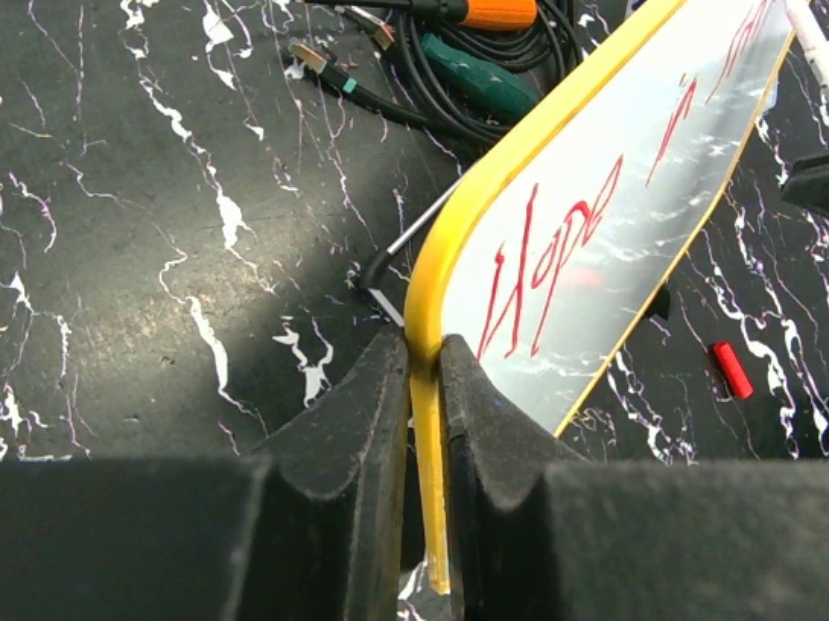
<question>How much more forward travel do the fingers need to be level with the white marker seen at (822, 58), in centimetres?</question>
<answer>Around 16.2 centimetres to go.</answer>
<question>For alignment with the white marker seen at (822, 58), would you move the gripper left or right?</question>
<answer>It's right for the white marker seen at (822, 58).</answer>
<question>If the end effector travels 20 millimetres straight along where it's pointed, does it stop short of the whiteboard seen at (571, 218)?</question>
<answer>Yes.</answer>
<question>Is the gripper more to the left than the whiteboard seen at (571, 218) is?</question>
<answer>Yes.</answer>
